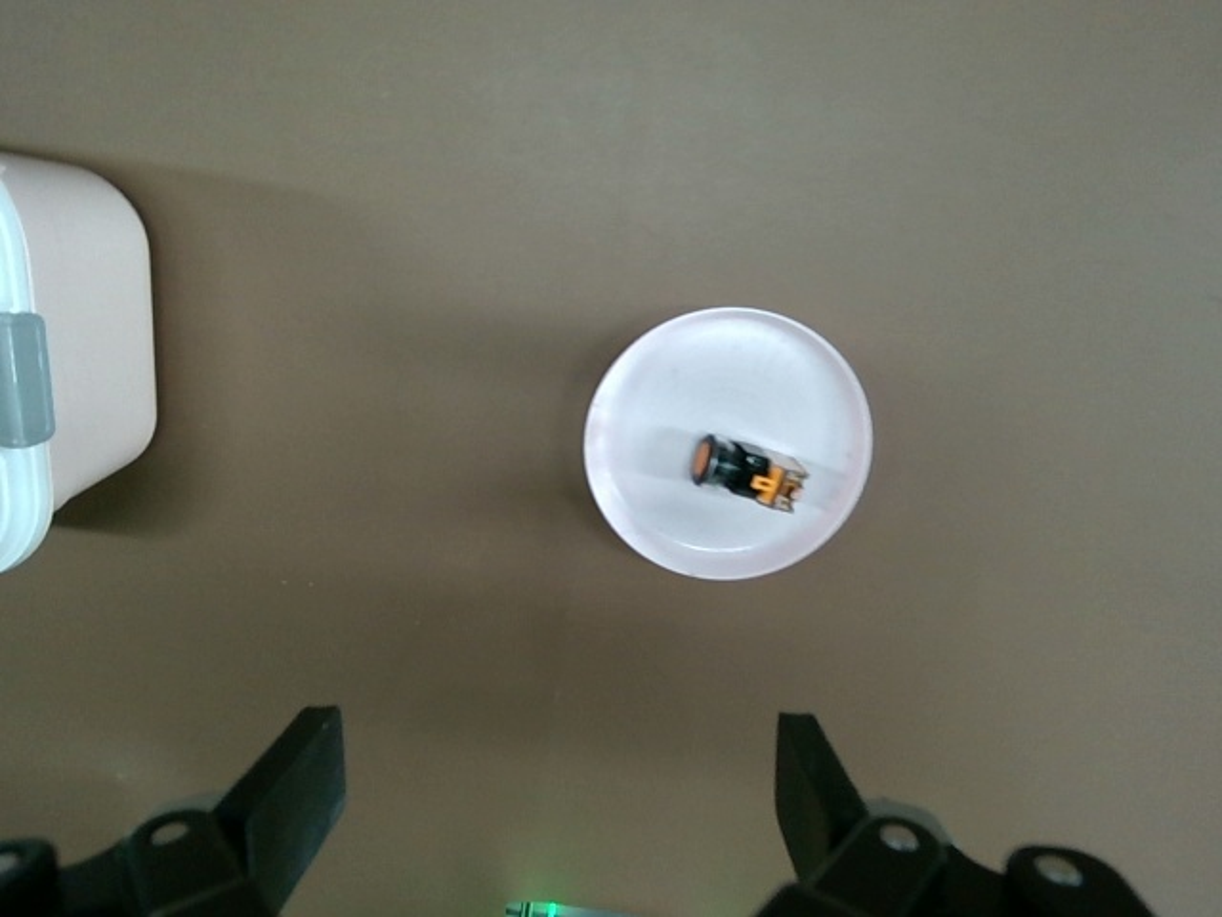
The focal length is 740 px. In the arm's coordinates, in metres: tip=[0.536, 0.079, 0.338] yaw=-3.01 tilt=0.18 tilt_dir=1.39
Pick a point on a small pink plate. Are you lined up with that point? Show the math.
Small pink plate: pixel (764, 365)
Where the gripper would land: (622, 408)
Offset right in the picture ≈ 0.091 m
Offset up in the picture ≈ 0.028 m
Picture right, in the arm's axes = (cos(yaw), sin(yaw)) = (cos(-3.01), sin(-3.01)) = (-0.991, -0.131)
Picture up, in the arm's axes = (-sin(yaw), cos(yaw)) = (0.131, -0.991)
Move = offset right * picture right + offset up * picture up = 0.091 * (-0.991, -0.131) + 0.028 * (0.131, -0.991) = (-0.087, -0.040) m
Target = tip + move = (0.536, 0.079) + (-0.087, -0.040) = (0.449, 0.039) m
Length of the move = sqrt((-0.087)^2 + (-0.040)^2) = 0.096 m
Lined up (within 0.02 m)? 0.096 >= 0.02, so no
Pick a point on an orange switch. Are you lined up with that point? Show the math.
Orange switch: pixel (747, 470)
Where the gripper would land: (622, 408)
Offset right in the picture ≈ 0.079 m
Offset up in the picture ≈ -0.033 m
Picture right, in the arm's axes = (cos(yaw), sin(yaw)) = (cos(-3.01), sin(-3.01)) = (-0.991, -0.131)
Picture up, in the arm's axes = (-sin(yaw), cos(yaw)) = (0.131, -0.991)
Move = offset right * picture right + offset up * picture up = 0.079 * (-0.991, -0.131) + (-0.033) * (0.131, -0.991) = (-0.083, 0.022) m
Target = tip + move = (0.536, 0.079) + (-0.083, 0.022) = (0.453, 0.101) m
Length of the move = sqrt((-0.083)^2 + 0.022^2) = 0.086 m
Lined up (within 0.02 m)? 0.086 >= 0.02, so no
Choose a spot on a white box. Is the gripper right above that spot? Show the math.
White box: pixel (67, 342)
Where the gripper would land: (622, 408)
Offset right in the picture ≈ -0.287 m
Offset up in the picture ≈ 0.057 m
Picture right, in the arm's axes = (cos(yaw), sin(yaw)) = (cos(-3.01), sin(-3.01)) = (-0.991, -0.131)
Picture up, in the arm's axes = (-sin(yaw), cos(yaw)) = (0.131, -0.991)
Move = offset right * picture right + offset up * picture up = -0.287 * (-0.991, -0.131) + 0.057 * (0.131, -0.991) = (0.292, -0.019) m
Target = tip + move = (0.536, 0.079) + (0.292, -0.019) = (0.828, 0.060) m
Length of the move = sqrt(0.292^2 + (-0.019)^2) = 0.293 m
Lined up (within 0.02 m)? 0.293 >= 0.02, so no
